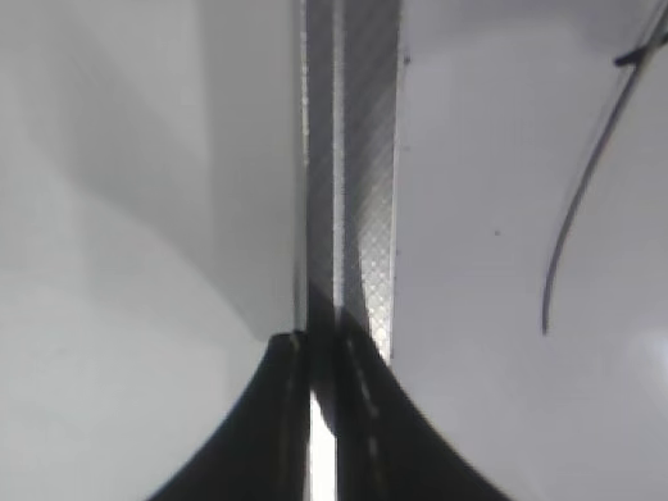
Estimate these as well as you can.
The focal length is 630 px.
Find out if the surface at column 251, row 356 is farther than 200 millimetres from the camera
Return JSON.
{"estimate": false}

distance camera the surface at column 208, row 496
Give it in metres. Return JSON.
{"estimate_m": 0.070}

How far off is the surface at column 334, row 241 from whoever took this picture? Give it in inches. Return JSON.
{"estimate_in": 4.4}

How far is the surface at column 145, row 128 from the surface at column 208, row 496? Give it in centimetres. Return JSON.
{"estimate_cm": 7.4}

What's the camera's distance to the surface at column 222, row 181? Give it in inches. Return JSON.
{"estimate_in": 4.9}

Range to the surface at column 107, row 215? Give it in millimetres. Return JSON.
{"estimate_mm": 126}

